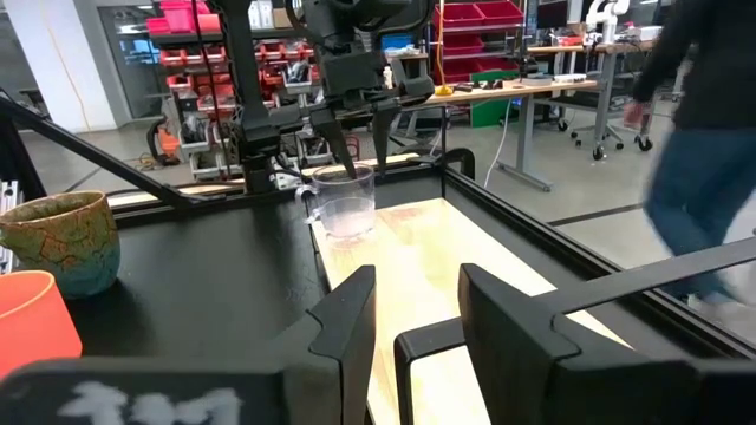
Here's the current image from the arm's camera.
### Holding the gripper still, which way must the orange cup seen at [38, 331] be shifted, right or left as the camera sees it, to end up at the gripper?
right

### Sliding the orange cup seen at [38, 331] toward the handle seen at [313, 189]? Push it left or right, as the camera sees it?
right

